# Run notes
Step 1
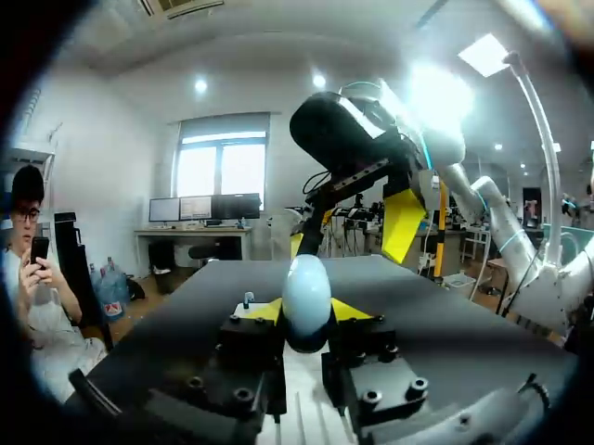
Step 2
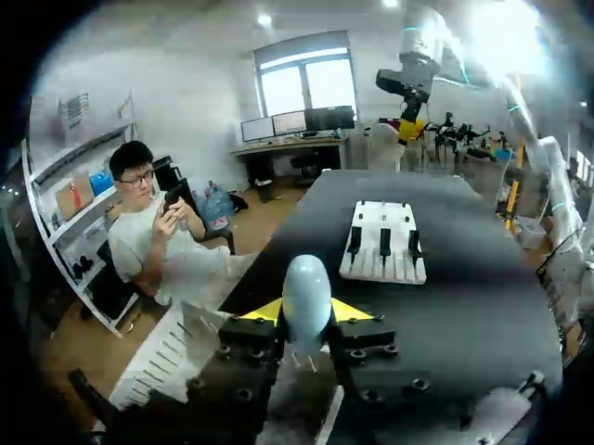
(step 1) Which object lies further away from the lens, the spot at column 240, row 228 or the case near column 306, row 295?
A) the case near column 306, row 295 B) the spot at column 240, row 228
B)
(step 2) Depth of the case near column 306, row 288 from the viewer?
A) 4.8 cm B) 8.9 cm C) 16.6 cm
B)
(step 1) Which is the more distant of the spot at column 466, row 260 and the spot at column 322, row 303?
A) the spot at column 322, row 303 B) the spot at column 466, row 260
B)
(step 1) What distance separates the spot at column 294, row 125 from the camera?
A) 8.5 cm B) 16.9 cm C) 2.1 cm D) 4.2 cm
B)
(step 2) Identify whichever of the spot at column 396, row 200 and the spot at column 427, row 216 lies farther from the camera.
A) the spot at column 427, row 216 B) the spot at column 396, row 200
B)
